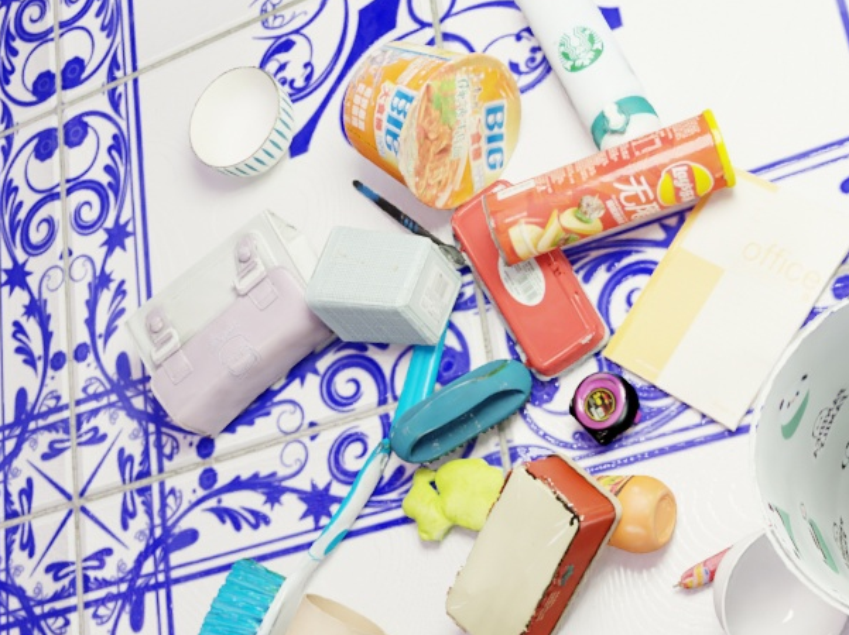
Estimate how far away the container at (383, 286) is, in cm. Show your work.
Opposite edges: (306, 286), (460, 286)
Real size across the view ≈ 14.6 cm
Size in pixels = 460 − 306 = 154 px
Focal length ≈ 1300 px
Depth = focal length × real size ÷ size in pixels = 1300 × 14.6 ÷ 154 = 123.2 cm
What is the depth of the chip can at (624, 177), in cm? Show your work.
Opposite edges: (492, 235), (725, 147)
Real size across the view ≈ 21.9 cm
Size in pixels = √((725 − 492)² + (235 − 147)²) = 249 px
Depth = focal length × real size ÷ size in pixels = 1300 × 21.9 ÷ 249 = 114.3 cm
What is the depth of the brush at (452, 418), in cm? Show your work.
Opposite edges: (392, 450), (529, 370)
Real size across the view ≈ 14.4 cm
Size in pixels = √((529 − 392)² + (450 − 370)²) = 159 px
Depth = focal length × real size ÷ size in pixels = 1300 × 14.4 ÷ 159 = 117.7 cm
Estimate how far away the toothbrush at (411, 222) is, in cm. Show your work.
Opposite edges: (353, 180), (466, 263)
Real size across the view ≈ 13.8 cm
Size in pixels = √((466 − 353)² + (263 − 180)²) = 140 px
Depth = focal length × real size ÷ size in pixels = 1300 × 13.8 ÷ 140 = 128.1 cm
